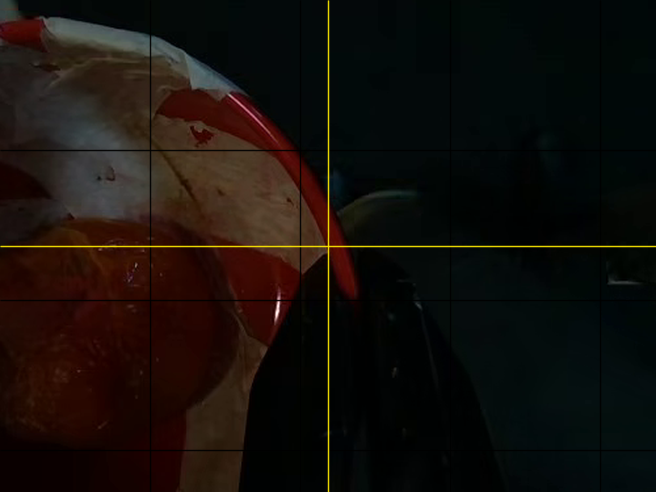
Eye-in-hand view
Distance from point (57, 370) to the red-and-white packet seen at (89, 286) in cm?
About 2.1 cm, straight-line.
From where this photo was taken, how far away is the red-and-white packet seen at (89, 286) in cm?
Estimated at 12.9 cm.
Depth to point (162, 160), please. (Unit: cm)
About 13.6 cm from the camera.
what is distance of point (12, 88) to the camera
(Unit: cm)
It's about 10.6 cm away.
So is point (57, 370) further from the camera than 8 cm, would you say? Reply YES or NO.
YES.
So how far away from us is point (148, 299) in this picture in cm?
Point (148, 299) sits about 13.4 cm away.
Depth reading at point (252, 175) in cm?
12.3 cm.
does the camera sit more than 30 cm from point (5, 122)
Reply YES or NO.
NO.
